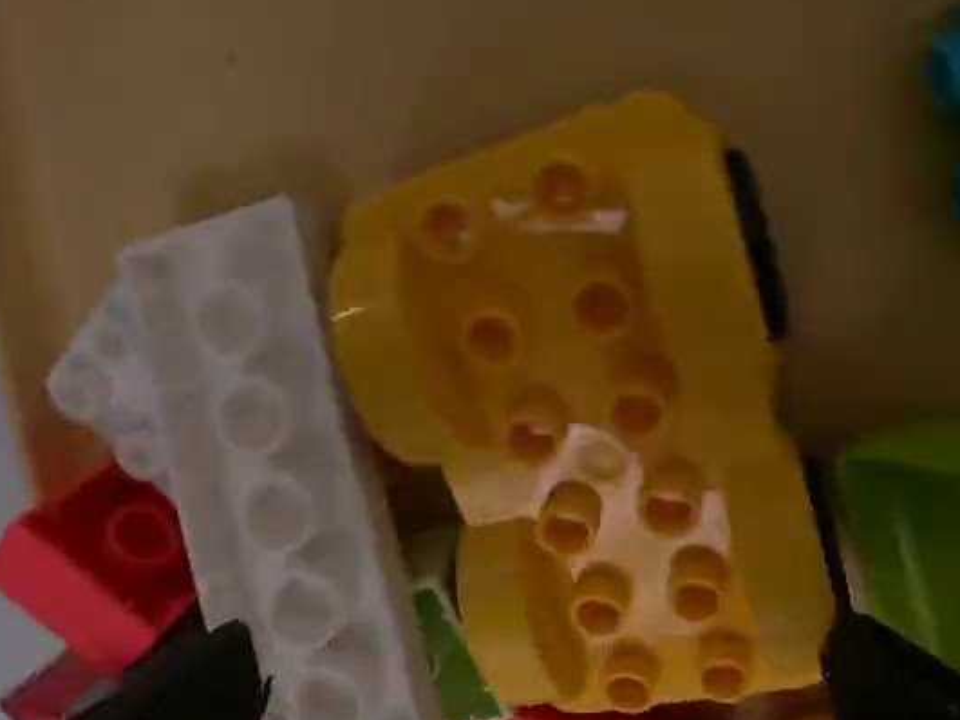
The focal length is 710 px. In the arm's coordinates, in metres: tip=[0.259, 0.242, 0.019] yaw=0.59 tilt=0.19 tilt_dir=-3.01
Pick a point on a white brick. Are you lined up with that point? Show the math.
White brick: pixel (279, 512)
Spot straight below the gripper: (565, 581)
Gap right in the picture ≈ -0.048 m
Gap up in the picture ≈ 0.007 m
Picture right, in the arm's axes = (cos(yaw), sin(yaw)) = (cos(0.59), sin(0.59)) = (0.831, 0.556)
Picture up, in the arm's axes = (-sin(yaw), cos(yaw)) = (-0.556, 0.831)
Move = gap right × picture right + gap up × picture up = -0.048 × (0.831, 0.556) + 0.007 × (-0.556, 0.831) = (-0.044, -0.021) m
Target = tip + move = (0.259, 0.242) + (-0.044, -0.021) = (0.215, 0.221) m
Distance to move = √((-0.044)² + (-0.021)²) = 0.049 m
Lined up (within 0.02 m)? 0.049 ≥ 0.02, so no
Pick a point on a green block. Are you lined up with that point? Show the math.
Green block: pixel (451, 655)
Spot straight below the gripper: (565, 581)
Gap right in the picture ≈ -0.019 m
Gap up in the picture ≈ -0.015 m
Picture right, in the arm's axes = (cos(yaw), sin(yaw)) = (cos(0.59), sin(0.59)) = (0.831, 0.556)
Picture up, in the arm's axes = (-sin(yaw), cos(yaw)) = (-0.556, 0.831)
Move = gap right × picture right + gap up × picture up = -0.019 × (0.831, 0.556) + (-0.015) × (-0.556, 0.831) = (-0.007, -0.023) m
Target = tip + move = (0.259, 0.242) + (-0.007, -0.023) = (0.252, 0.219) m
Distance to move = √((-0.007)² + (-0.023)²) = 0.024 m
Lined up (within 0.02 m)? 0.024 ≥ 0.02, so no
